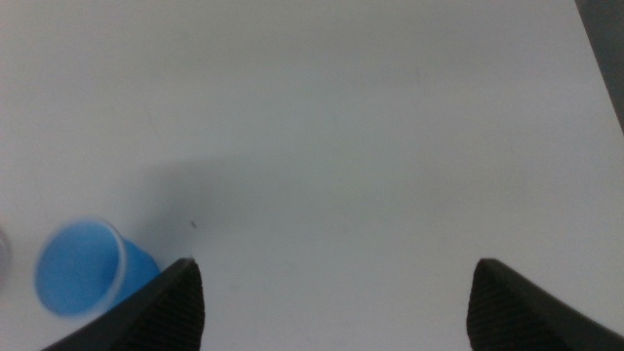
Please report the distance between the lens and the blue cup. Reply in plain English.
The distance between the lens and the blue cup is 35.0 cm.
